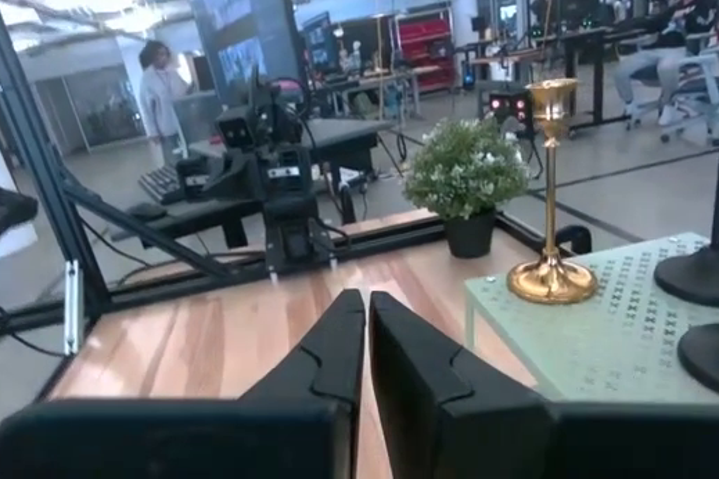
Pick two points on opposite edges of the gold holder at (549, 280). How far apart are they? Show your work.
Actual size: about 16.0 cm
Opposite edges: (552, 79), (552, 303)
Size in pixels = 303 - 79 = 224 px
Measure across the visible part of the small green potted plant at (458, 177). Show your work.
Actual size: about 13.7 cm
Opposite edges: (417, 153), (500, 203)
Size in pixels = sqrt((500 - 417)^2 + (203 - 153)^2) = 97 px
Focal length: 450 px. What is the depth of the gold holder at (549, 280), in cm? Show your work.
Depth = focal length * actual size / size in pixels = 450 * 16.0 / 224 = 32.1 cm
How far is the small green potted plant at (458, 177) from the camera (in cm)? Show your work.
Depth = focal length * actual size / size in pixels = 450 * 13.7 / 97 = 63.6 cm
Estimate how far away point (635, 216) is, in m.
2.484
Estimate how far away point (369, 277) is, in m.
0.715
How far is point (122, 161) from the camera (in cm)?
402.7
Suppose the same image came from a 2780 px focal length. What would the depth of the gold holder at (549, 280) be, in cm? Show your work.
Depth = focal length * actual size / size in pixels = 2780 * 16.0 / 224 = 198.6 cm
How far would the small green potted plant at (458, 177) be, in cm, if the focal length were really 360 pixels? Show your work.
Depth = focal length * actual size / size in pixels = 360 * 13.7 / 97 = 50.8 cm
